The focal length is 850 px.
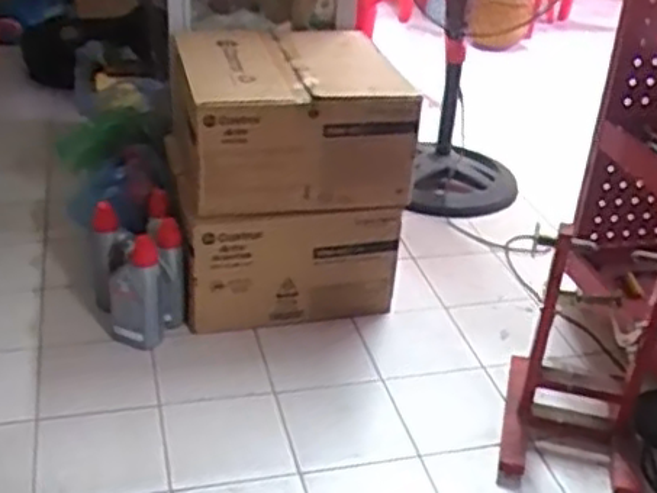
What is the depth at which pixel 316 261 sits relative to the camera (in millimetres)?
1690

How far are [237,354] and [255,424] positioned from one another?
0.716 feet

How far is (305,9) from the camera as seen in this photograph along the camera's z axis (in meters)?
1.945

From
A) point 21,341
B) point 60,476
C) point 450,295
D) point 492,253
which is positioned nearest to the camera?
point 60,476

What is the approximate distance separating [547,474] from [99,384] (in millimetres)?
822

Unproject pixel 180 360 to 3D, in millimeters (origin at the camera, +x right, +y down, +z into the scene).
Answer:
(-286, 220, 1641)

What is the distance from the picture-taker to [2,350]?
162.6 centimetres

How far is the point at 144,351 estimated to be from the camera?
1654mm

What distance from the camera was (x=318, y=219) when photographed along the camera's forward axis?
1653 millimetres

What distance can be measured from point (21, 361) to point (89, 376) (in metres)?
0.131

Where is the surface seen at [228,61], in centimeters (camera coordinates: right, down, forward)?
(-18.9, -34.9, 160.5)

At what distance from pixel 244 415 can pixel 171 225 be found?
0.414 metres

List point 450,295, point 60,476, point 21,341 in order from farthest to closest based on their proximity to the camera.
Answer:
point 450,295
point 21,341
point 60,476

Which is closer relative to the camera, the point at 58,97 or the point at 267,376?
the point at 267,376

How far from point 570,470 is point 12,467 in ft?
3.093

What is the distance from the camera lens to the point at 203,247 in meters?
1.620

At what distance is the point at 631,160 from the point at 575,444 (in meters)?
0.635

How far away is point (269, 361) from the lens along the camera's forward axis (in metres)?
1.615

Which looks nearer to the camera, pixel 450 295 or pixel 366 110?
pixel 366 110

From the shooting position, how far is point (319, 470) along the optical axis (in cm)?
139.1

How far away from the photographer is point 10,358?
160.7 cm

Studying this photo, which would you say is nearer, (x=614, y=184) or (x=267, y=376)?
(x=267, y=376)

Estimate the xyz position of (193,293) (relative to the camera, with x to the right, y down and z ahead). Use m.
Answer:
(-0.262, 0.092, 1.654)
